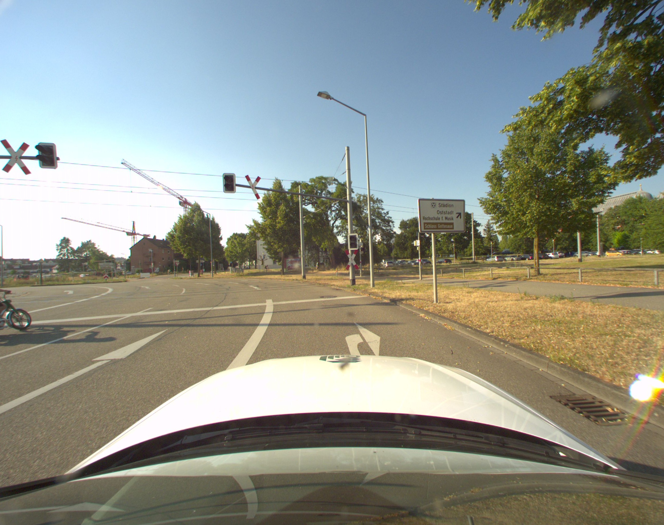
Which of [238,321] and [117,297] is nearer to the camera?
[238,321]

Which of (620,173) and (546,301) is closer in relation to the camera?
(620,173)

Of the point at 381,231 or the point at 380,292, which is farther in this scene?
the point at 381,231

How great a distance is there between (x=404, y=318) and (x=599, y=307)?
16.3ft

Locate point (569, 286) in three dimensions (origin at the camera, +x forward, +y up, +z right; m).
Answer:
(10.25, -1.02, 9.61)

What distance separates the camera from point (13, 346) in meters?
5.09

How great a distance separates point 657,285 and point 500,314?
24.8 ft

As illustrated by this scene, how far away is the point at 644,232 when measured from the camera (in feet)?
108

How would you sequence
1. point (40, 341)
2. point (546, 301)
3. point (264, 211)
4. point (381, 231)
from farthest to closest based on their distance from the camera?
point (381, 231) → point (264, 211) → point (546, 301) → point (40, 341)

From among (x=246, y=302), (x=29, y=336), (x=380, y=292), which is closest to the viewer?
(x=29, y=336)

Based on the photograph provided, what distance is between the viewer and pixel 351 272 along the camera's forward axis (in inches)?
1186

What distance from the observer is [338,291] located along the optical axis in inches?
529

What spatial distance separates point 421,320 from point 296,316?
340 centimetres

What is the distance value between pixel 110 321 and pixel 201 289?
417 inches

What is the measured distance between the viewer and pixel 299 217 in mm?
28194

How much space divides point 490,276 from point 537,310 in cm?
1078

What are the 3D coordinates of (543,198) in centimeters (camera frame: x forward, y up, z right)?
(1480, 366, 1235)

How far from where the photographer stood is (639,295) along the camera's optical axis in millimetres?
7598

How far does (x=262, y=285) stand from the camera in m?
18.6

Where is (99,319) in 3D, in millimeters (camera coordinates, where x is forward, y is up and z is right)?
(7664, -1772, -7315)

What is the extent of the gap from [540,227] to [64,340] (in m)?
22.0

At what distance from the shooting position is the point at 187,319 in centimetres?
733

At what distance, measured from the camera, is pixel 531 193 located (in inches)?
526
